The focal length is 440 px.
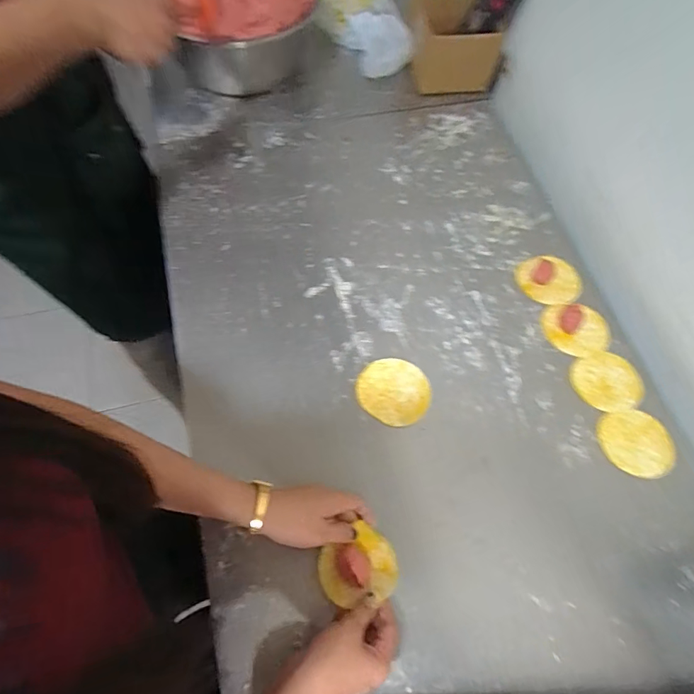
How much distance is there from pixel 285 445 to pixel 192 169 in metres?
0.450

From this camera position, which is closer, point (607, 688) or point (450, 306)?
point (607, 688)

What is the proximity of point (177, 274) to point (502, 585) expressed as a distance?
21.90 inches

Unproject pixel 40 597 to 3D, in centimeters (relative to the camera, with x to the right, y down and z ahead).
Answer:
(-13.1, 10.7, 18.7)

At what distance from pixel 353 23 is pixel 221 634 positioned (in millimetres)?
940

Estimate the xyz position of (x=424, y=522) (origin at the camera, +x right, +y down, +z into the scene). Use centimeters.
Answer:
(8.8, 19.9, 49.8)

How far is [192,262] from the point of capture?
0.620 metres

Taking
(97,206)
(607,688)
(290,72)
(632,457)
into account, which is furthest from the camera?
(290,72)

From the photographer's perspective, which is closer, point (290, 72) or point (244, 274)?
point (244, 274)

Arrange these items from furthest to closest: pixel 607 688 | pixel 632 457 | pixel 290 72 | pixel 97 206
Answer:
pixel 290 72, pixel 97 206, pixel 632 457, pixel 607 688

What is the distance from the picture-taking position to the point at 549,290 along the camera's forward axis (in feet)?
2.063

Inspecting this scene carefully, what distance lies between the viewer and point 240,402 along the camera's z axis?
0.545 meters

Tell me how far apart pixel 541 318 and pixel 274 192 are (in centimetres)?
43.5

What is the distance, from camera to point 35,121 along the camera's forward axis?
564mm

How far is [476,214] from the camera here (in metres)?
0.680

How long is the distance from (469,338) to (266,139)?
0.456 meters

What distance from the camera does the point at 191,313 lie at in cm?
58.0

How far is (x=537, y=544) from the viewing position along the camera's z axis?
492mm

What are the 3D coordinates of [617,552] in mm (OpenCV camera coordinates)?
(305, 231, 493)

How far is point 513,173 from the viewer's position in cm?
71.2

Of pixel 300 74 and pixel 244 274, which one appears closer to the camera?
pixel 244 274

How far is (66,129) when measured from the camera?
1.943 ft

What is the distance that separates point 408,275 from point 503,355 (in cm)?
17.3
